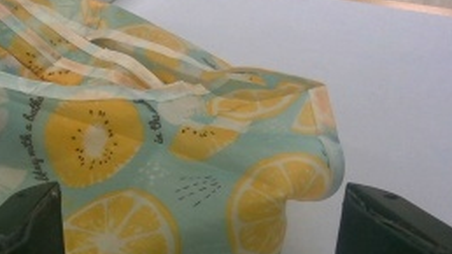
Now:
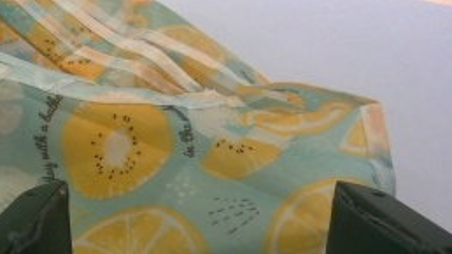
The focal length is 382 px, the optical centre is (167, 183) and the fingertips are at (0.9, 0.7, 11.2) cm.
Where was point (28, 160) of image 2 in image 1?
[17, 157]
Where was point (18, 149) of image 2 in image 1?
[7, 148]
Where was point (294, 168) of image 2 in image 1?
[252, 148]
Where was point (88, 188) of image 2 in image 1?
[72, 178]
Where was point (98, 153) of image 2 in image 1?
[79, 146]
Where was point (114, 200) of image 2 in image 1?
[95, 187]
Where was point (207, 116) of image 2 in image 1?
[175, 107]
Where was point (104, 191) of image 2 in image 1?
[86, 180]
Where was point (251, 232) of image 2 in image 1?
[214, 203]
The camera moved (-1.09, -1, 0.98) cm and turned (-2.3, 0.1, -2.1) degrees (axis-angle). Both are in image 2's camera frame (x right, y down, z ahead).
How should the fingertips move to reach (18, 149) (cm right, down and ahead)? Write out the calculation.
Match in image 1: (7, 148)
Lens distortion: small
Corrected for the turn = (7, 148) rotated by (2.3, -0.1, 2.1) degrees = (7, 127)
Shift in y = 127 - 149 = -22 px
Pixels from centre = 127 - 183 = -56 px
Depth = (focal length · move down - pixels from centre · move ahead) / shift = (382 · (-1) - (-56) · 0.98) / (-22) = (-382 - (-54.88)) / (-22) = -327.12 / (-22) = 14.9 cm
Right of the camera = (x - centre x) · depth / focal length = (18 - 167) · 14.9 / 382 = -5.8 cm
Down from the camera = (y - centre y) · depth / focal length = (149 - 183) · 14.9 / 382 = -1.3 cm
From the fingertips = (right, down, depth) - fingertips = (-5.8, -1.3, 14.9) - (0.9, 0.7, 11.2) = (-6.7, -2.0, 3.7) cm
Between the fingers? no
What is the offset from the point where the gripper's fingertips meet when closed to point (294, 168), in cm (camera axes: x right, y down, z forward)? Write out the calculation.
Match in image 1: (252, 148)
Lens distortion: small
Corrected for the turn = (252, 148) rotated by (2.3, -0.1, 2.1) degrees = (253, 136)
Shift in x = 253 - 294 = -41 px
Pixels from centre = 253 - 167 = 86 px
Depth = (focal length · move right - pixels from centre · move ahead) / shift = (382 · (-1.09) - 86 · 0.98) / (-41) = (-416.38 - 84.28) / (-41) = -500.66 / (-41) = 12.2 cm
Right of the camera = (x - centre x) · depth / focal length = (294 - 167) · 12.2 / 382 = 4.1 cm
Down from the camera = (y - centre y) · depth / focal length = (168 - 183) · 12.2 / 382 = -0.5 cm
From the fingertips = (right, down, depth) - fingertips = (4.1, -0.5, 12.2) - (0.9, 0.7, 11.2) = (3.2, -1.2, 1.0) cm
Between the fingers? maybe
